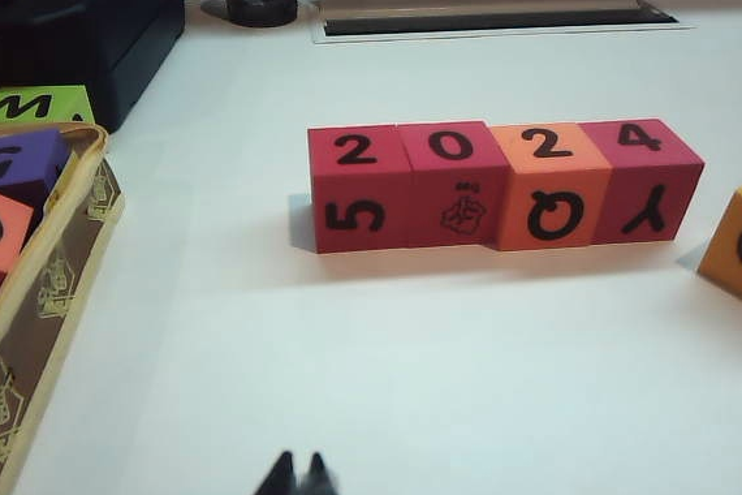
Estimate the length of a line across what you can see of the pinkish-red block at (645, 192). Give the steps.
Real size ≈ 6.8 cm
Endpoints: (641, 120), (648, 240)
Size in pixels = sqrt((648 - 641)^2 + (240 - 120)^2) = 120 px
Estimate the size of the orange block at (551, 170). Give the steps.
Real size ≈ 6.8 cm
Endpoints: (550, 124), (555, 247)
Size in pixels = sqrt((555 - 550)^2 + (247 - 124)^2) = 123 px
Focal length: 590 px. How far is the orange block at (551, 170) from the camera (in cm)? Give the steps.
Distance from the camera = focal length * real size / size in pixels = 590 * 6.8 / 123 = 32.6 cm
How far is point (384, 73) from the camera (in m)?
0.521
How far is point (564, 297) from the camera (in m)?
0.297
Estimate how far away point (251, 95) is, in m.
0.483
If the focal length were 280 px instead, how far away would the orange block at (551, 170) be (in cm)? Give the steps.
Distance from the camera = focal length * real size / size in pixels = 280 * 6.8 / 123 = 15.5 cm
